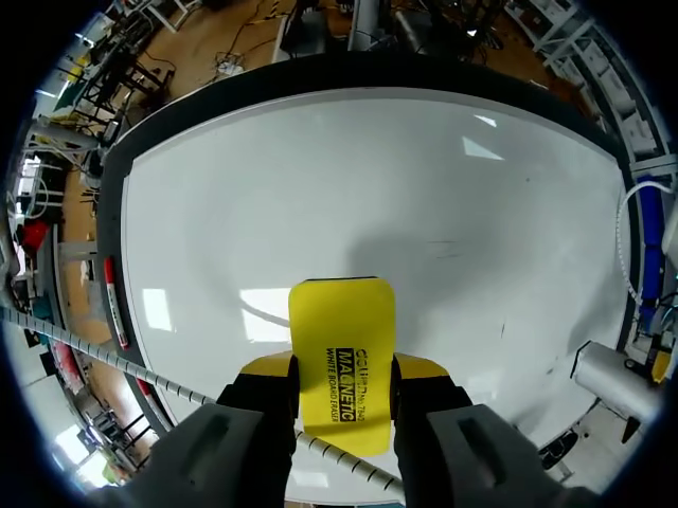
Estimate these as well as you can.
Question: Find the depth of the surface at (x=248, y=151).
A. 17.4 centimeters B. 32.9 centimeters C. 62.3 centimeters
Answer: A

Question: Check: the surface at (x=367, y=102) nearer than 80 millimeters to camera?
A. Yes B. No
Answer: B

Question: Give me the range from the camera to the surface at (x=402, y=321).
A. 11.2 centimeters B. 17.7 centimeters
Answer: B

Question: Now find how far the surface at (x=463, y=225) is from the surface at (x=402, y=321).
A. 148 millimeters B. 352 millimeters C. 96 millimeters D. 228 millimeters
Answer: C

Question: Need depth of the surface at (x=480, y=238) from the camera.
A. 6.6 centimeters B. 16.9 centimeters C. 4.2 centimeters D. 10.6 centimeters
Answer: B

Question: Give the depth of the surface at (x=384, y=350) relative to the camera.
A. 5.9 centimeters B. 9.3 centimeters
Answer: B

